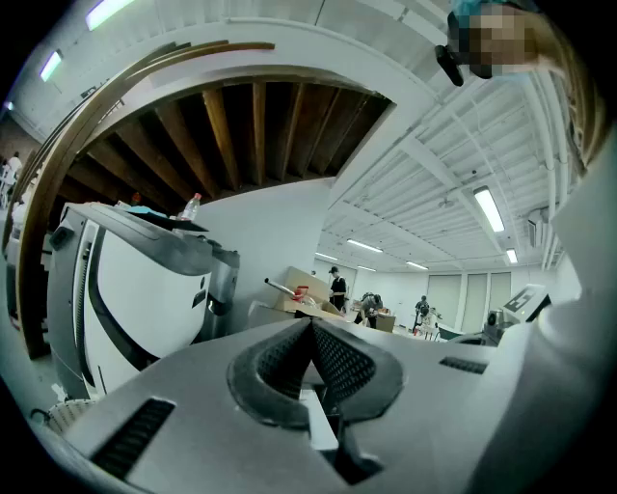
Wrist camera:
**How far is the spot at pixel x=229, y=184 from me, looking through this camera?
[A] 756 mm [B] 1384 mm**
[B]

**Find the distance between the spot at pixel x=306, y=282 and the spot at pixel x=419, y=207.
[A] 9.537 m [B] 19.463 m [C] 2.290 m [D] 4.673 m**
[C]

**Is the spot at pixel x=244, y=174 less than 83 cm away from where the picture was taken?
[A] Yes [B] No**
[B]

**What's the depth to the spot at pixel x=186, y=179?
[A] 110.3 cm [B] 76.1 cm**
[A]

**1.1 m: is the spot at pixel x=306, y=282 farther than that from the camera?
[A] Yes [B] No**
[A]

